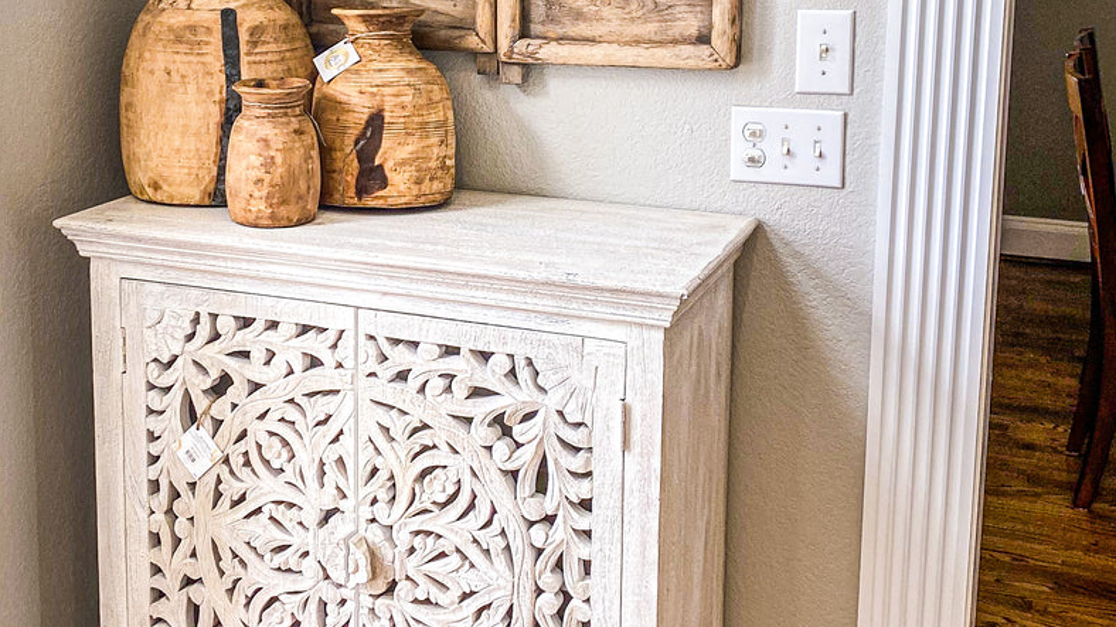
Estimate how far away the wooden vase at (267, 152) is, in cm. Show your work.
Edge pixels: (273, 79), (272, 227)
Physical size: about 21.1 cm
Size in the image = sqrt((273 - 272)^2 + (227 - 79)^2) = 148 px
Focal length: about 1460 px
Distance = focal length * physical size / size in the image = 1460 * 21.1 / 148 = 208.1 cm
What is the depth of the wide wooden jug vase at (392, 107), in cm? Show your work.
Edge pixels: (383, 8), (383, 209)
Physical size: about 30.1 cm
Size in the image = 209 - 8 = 201 px
Distance = focal length * physical size / size in the image = 1460 * 30.1 / 201 = 218.6 cm
